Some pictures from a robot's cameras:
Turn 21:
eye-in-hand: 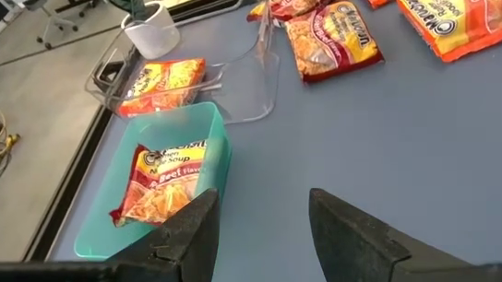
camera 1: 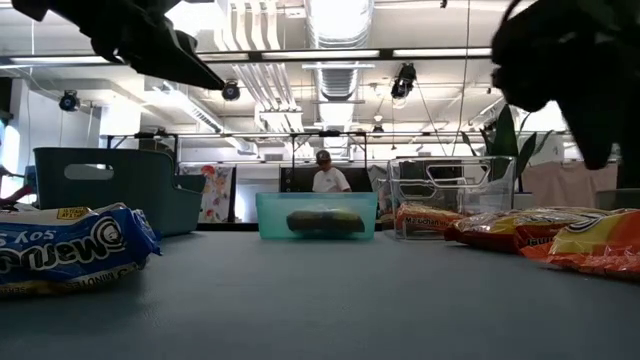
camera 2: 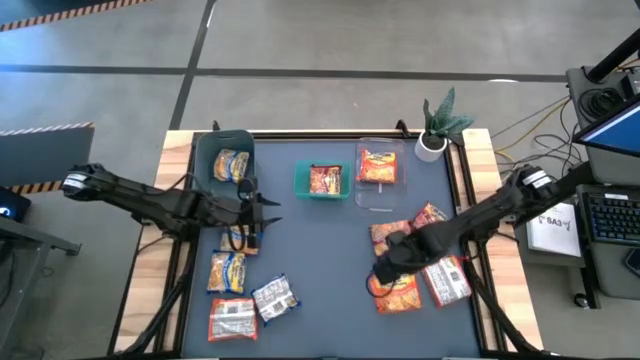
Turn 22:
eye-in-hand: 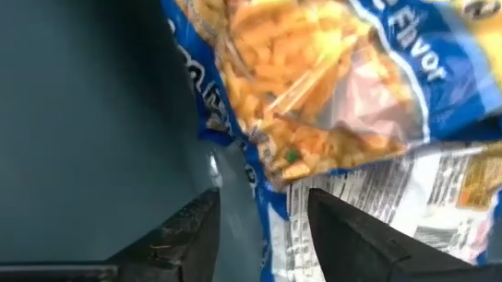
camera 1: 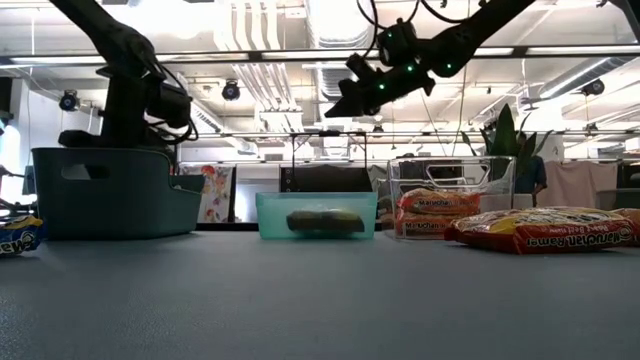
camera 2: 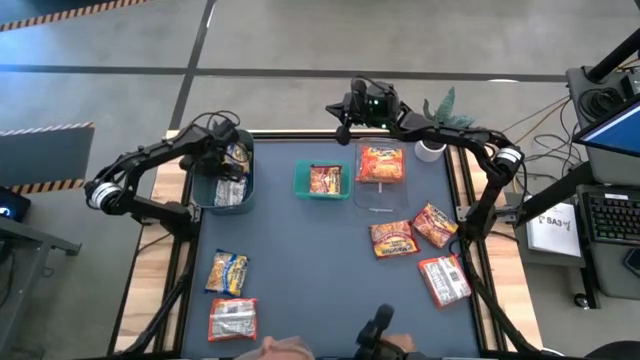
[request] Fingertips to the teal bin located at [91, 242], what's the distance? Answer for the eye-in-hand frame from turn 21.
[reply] ~264 mm
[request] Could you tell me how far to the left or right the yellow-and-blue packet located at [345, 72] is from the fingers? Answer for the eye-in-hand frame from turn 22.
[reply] 20 mm to the right
